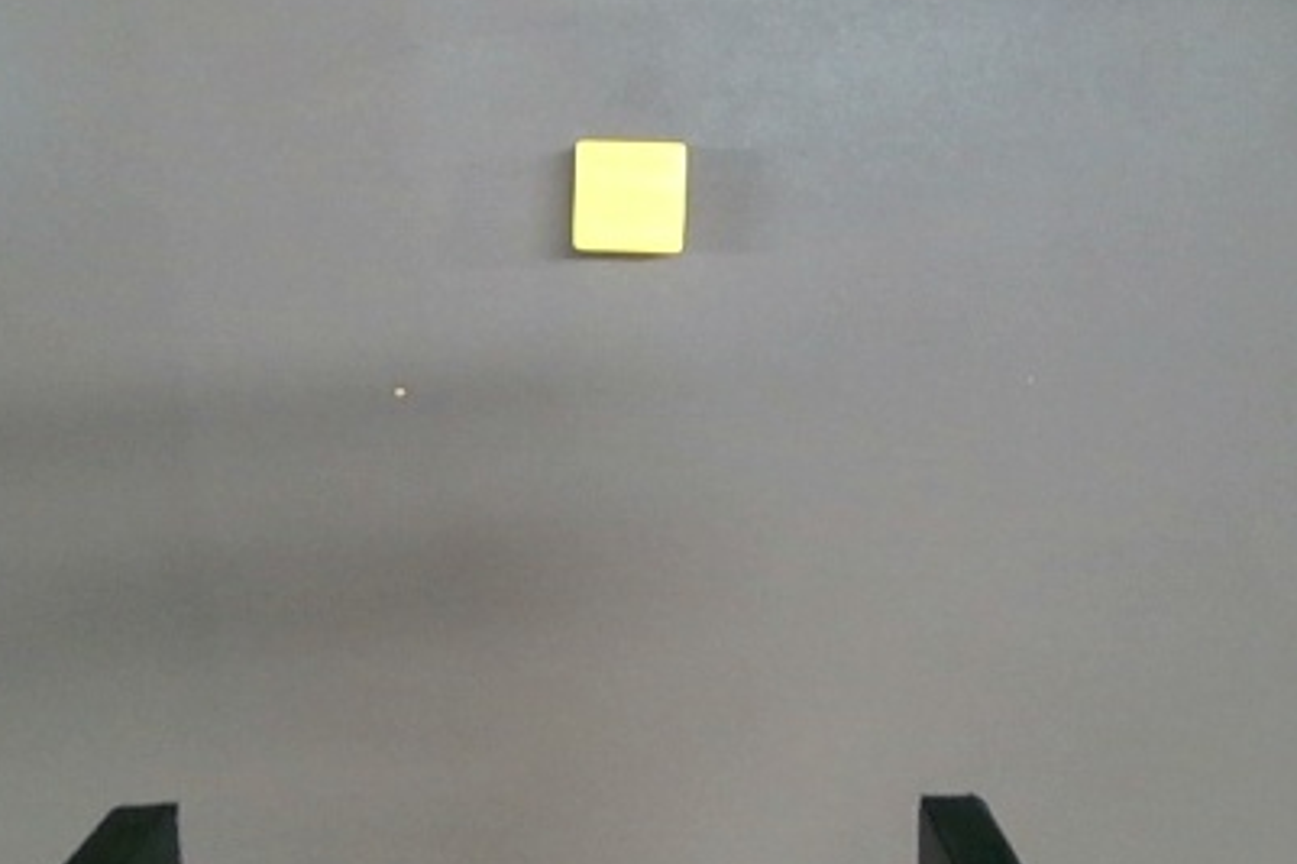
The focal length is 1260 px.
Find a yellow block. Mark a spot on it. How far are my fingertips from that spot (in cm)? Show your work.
Where the fingertips would meet: pixel (553, 823), depth ≈ 16.4 cm
Yellow block: pixel (632, 182), depth ≈ 56.0 cm
Forward = object depth − fingertip depth = 56.0 − 16.4 = 39.6 cm
Right of the fingertips ≈ 0.9 cm
Down from the fingertips ≈ -14.2 cm
Total distance = √(forward² + right² + down²) = √(39.6² + 0.9² + (-14.2)²) = 42.1 cm
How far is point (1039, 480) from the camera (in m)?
0.624
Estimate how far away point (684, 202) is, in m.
0.559
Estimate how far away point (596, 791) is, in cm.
64.9
